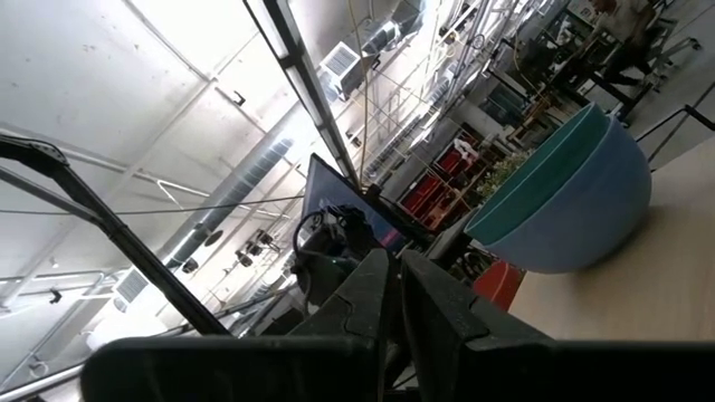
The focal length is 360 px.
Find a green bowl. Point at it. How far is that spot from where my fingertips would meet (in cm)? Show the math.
Where the fingertips would meet: pixel (398, 264), depth ≈ 10.9 cm
Green bowl: pixel (547, 169), depth ≈ 25.5 cm
Forward = object depth − fingertip depth = 25.5 − 10.9 = 14.6 cm
Right of the fingertips ≈ 12.1 cm
Down from the fingertips ≈ -4.3 cm
Straight-line distance = √(forward² + right² + down²) = √(14.6² + 12.1² + (-4.3)²) = 19.4 cm
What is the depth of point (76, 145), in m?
2.358
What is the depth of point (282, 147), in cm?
365.7
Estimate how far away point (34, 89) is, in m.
1.951
